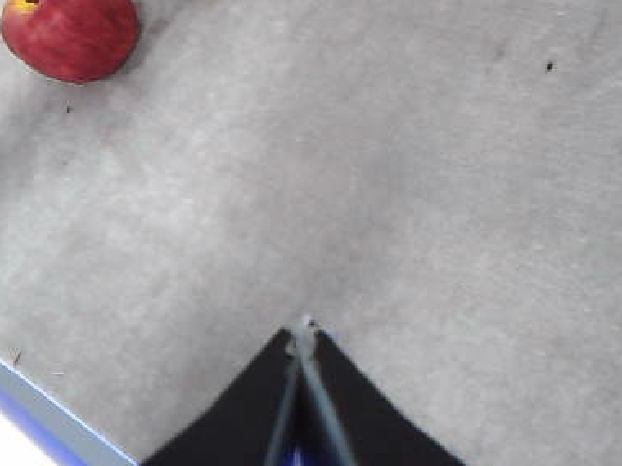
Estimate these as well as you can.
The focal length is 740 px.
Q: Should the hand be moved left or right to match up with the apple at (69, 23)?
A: Left, I think.
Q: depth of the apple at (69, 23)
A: The camera is 41.8cm from the apple at (69, 23).
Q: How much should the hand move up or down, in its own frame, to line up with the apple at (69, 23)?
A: Offset is 1.5cm up.
